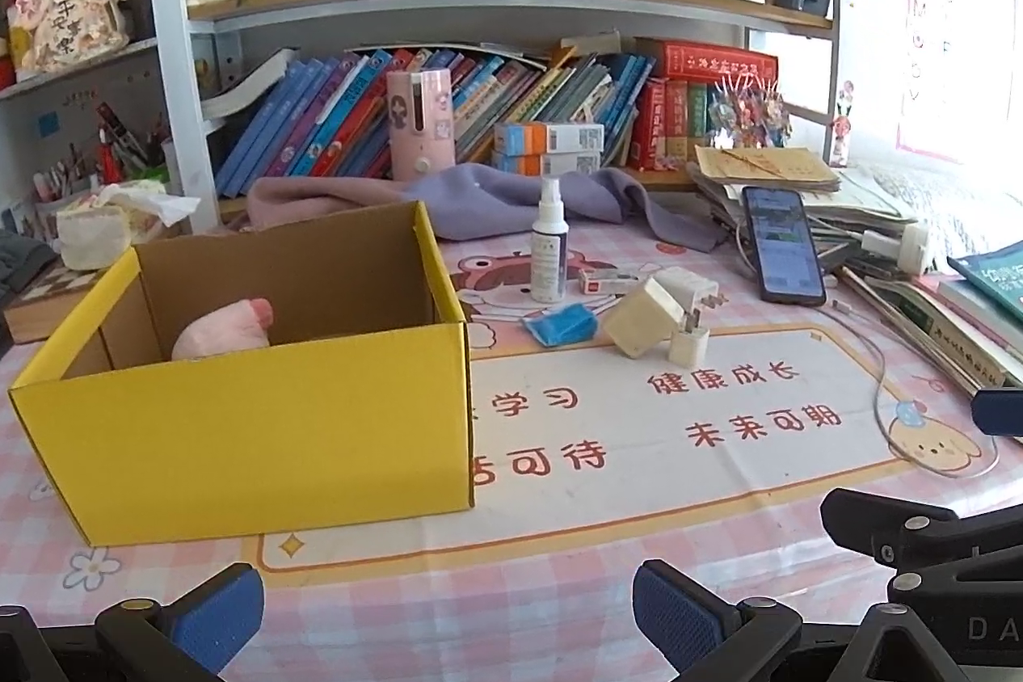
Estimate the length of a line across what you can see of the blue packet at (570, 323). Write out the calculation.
Physical size ≈ 5.6 cm
Edges: (531, 333), (596, 318)
Size in pixels = sqrt((596 - 531)^2 + (333 - 318)^2) = 67 px
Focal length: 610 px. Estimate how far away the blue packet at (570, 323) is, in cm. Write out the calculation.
Depth = focal length * physical size / size in pixels = 610 * 5.6 / 67 = 51.0 cm
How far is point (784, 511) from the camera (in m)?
0.320
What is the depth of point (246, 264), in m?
0.441
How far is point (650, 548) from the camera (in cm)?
30.8
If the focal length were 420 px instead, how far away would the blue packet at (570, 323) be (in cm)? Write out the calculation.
Depth = focal length * physical size / size in pixels = 420 * 5.6 / 67 = 35.1 cm
